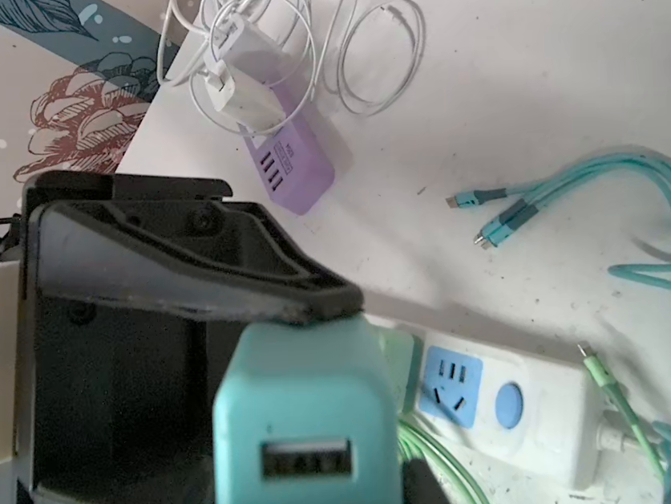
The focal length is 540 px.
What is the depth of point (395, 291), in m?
0.373
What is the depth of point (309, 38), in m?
0.516
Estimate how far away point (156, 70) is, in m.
0.763
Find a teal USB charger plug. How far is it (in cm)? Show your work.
Location: (306, 462)
Opposite edges: (215, 495), (401, 490)
Size in the image = sqrt((401 - 215)^2 + (495 - 490)^2) = 186 px
Real size: about 2.5 cm
Depth = focal length * real size / size in the image = 540 * 2.5 / 186 = 7.3 cm
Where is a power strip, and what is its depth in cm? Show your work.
Location: (515, 406)
Opposite edges: (413, 387), (597, 431)
Size in the image = sqrt((597 - 413)^2 + (431 - 387)^2) = 189 px
Real size: about 9.2 cm
Depth = focal length * real size / size in the image = 540 * 9.2 / 189 = 26.3 cm
